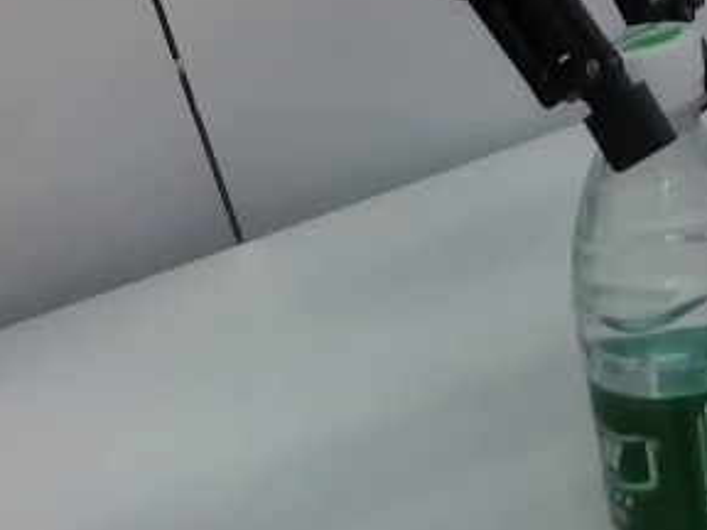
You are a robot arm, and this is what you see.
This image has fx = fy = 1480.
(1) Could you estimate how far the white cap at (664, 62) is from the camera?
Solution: About 15.7 inches from the camera.
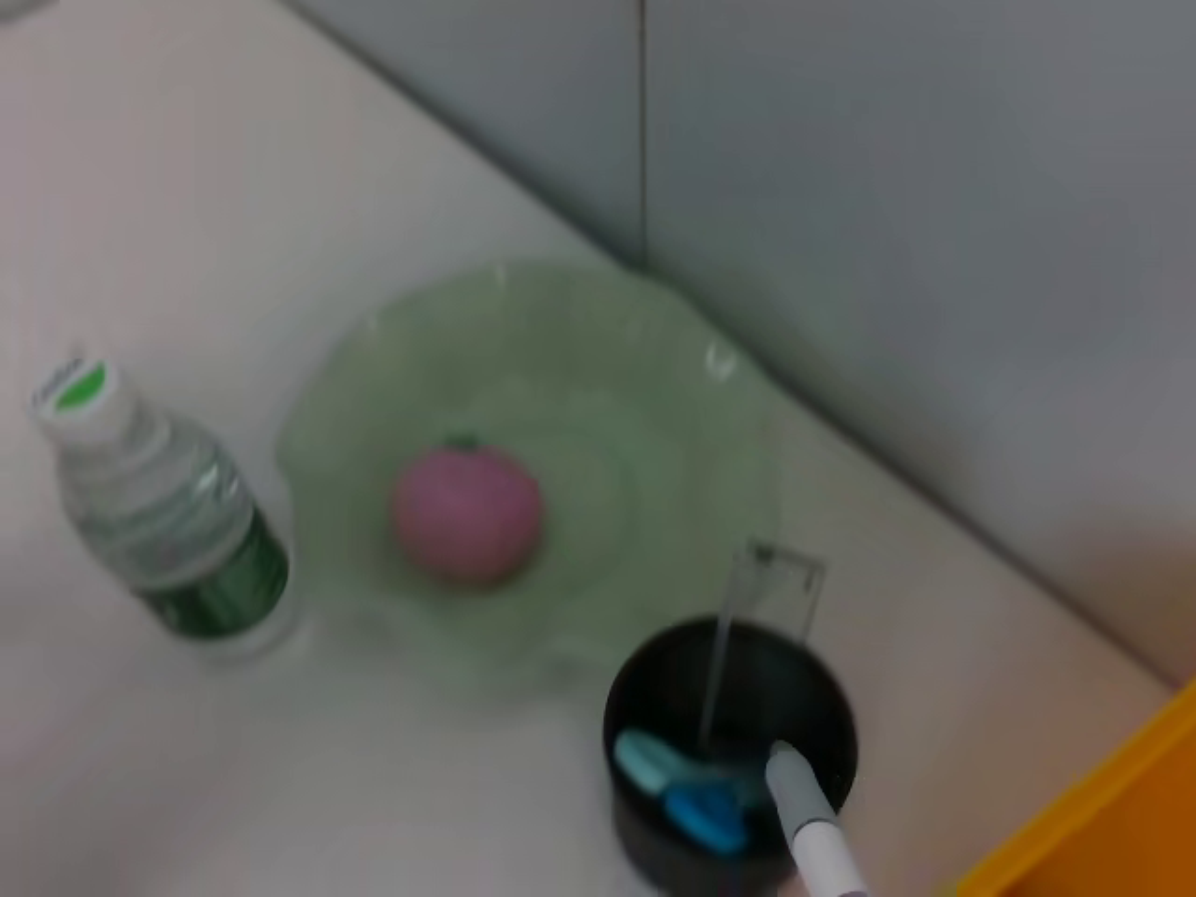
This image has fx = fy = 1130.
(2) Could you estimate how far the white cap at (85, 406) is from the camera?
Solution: About 14.0 inches from the camera.
